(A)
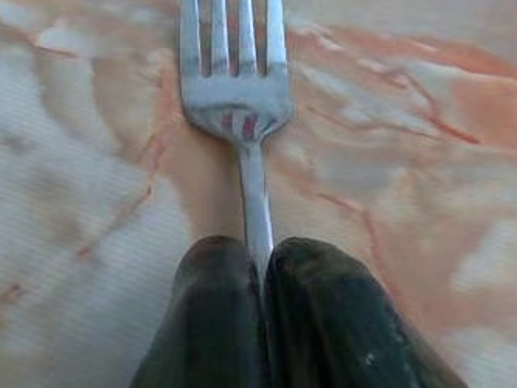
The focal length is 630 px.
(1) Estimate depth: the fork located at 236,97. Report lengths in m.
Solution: Close to 0.133 m.
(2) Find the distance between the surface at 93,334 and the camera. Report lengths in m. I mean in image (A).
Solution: 0.100 m.
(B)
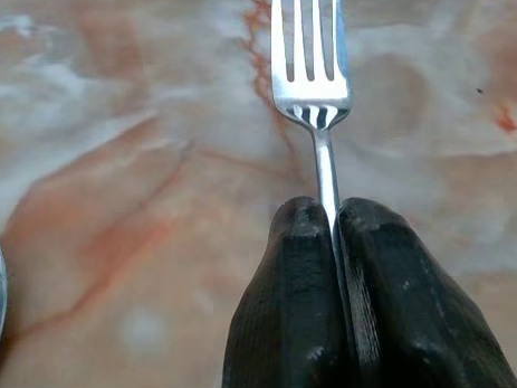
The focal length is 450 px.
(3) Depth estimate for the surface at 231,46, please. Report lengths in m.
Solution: Estimated at 0.222 m.
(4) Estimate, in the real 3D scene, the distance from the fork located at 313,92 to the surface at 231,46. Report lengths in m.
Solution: Best guess: 0.095 m.
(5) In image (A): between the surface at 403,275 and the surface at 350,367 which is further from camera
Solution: the surface at 403,275
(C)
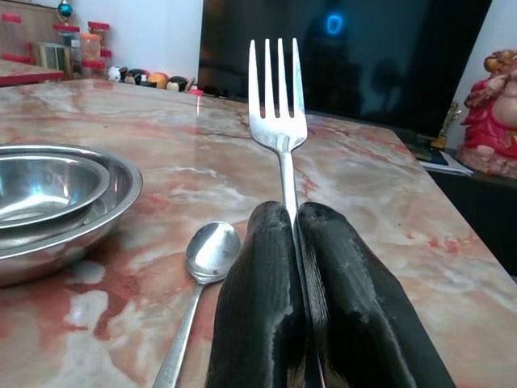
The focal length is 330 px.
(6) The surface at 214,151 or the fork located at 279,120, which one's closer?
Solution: The fork located at 279,120 is closest.
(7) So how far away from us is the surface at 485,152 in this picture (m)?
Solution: It's roughly 1.221 m from the lens.
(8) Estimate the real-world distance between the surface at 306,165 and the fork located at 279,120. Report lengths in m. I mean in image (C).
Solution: 0.360 m or so.
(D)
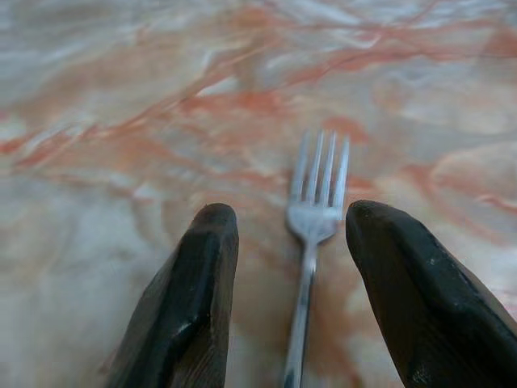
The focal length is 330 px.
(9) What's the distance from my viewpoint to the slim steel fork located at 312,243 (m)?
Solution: Roughly 0.128 m from the viewpoint.
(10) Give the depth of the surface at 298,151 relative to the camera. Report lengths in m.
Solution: Close to 0.165 m.
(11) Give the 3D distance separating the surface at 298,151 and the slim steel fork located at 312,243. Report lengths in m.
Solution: Approximately 0.055 m.
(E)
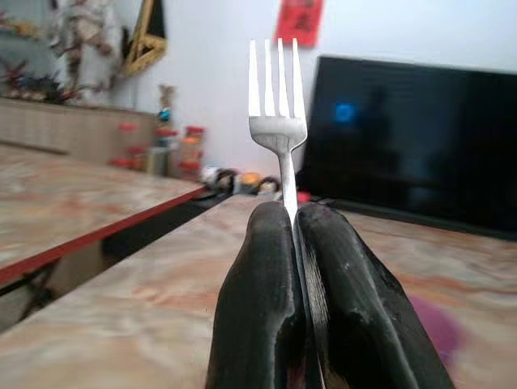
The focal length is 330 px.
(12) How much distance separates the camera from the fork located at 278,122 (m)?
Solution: Maybe 0.127 m.
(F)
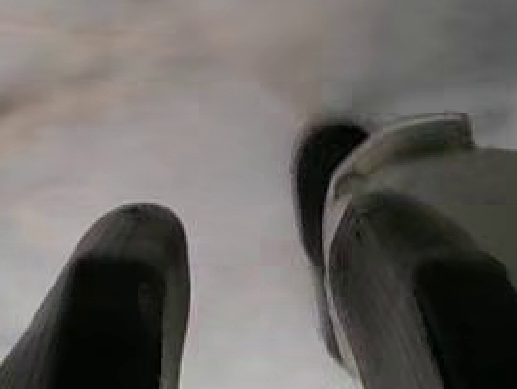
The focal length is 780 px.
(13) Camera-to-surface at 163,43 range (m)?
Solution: Close to 0.630 m.
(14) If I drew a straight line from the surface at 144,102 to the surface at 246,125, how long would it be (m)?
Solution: roughly 0.085 m
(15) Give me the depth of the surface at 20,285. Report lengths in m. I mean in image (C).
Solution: Approximately 0.203 m.
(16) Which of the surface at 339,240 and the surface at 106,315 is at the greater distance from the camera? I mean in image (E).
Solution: Probably the surface at 106,315.
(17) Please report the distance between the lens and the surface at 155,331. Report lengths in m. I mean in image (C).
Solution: About 0.188 m from the camera.
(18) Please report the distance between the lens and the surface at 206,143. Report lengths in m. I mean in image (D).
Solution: 0.171 m or so.
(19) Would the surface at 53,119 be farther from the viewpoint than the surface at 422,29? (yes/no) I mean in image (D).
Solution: No
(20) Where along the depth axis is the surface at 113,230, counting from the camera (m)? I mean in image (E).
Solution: The camera is 0.598 m from the surface at 113,230.
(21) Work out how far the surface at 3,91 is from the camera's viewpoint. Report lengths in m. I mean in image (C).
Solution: Its depth is about 0.659 m.
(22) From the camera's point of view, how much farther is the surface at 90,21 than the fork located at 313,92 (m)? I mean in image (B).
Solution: Roughly 0.101 m.
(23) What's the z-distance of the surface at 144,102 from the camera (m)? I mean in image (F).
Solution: The depth is 0.635 m.
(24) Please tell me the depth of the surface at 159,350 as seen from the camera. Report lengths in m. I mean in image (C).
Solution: Looks like 0.176 m.
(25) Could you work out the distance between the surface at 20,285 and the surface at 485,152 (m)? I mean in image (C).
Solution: I get 1.445 m.
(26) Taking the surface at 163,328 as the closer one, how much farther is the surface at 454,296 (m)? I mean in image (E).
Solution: 0.147 m behind.
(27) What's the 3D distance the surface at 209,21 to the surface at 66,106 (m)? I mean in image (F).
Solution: About 0.138 m apart.
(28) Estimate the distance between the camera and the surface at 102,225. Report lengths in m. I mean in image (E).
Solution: That's 0.580 m.
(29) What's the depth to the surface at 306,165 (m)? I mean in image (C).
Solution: Its depth is about 0.487 m.
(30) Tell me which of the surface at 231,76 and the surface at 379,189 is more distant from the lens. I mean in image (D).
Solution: I think the surface at 231,76.
